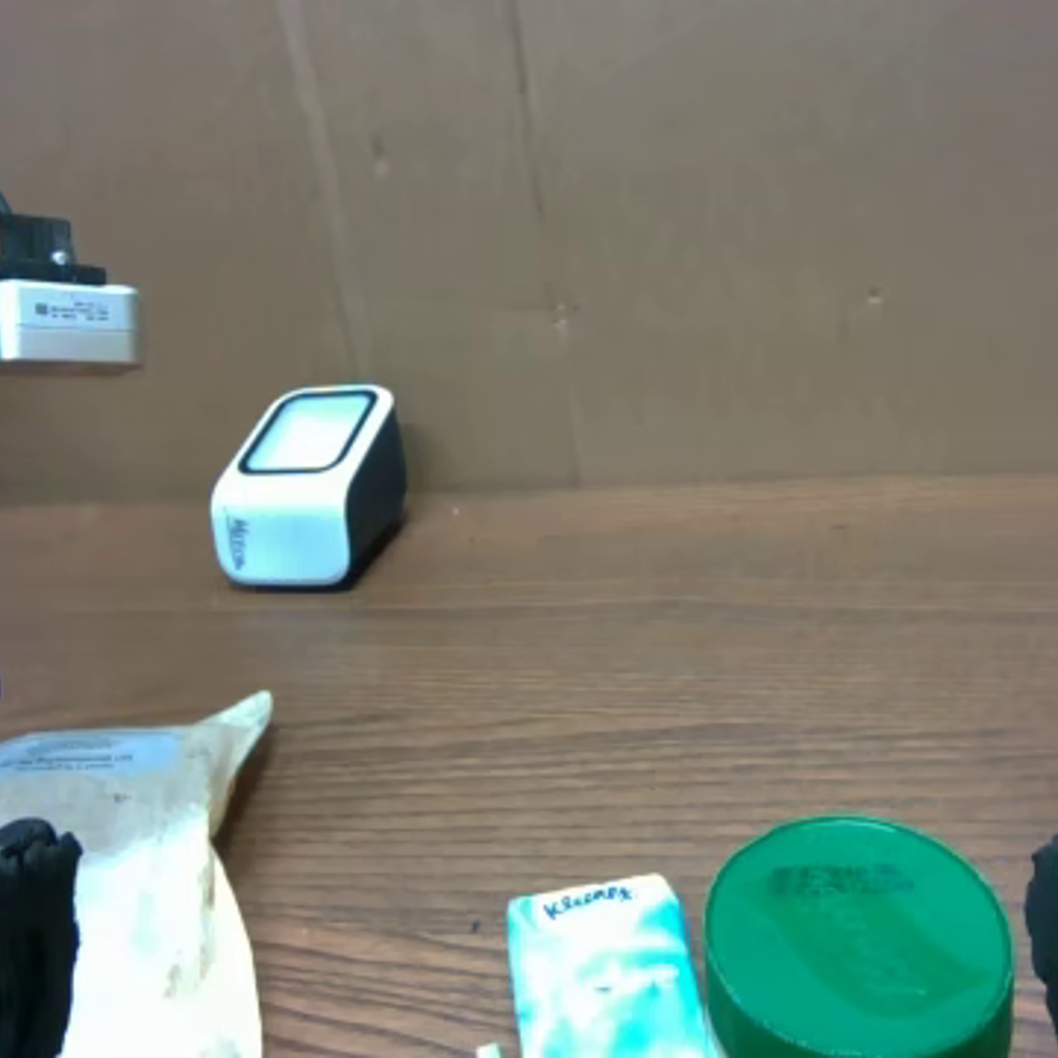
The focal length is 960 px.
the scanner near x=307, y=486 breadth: 12 centimeters
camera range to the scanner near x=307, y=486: 55 centimeters
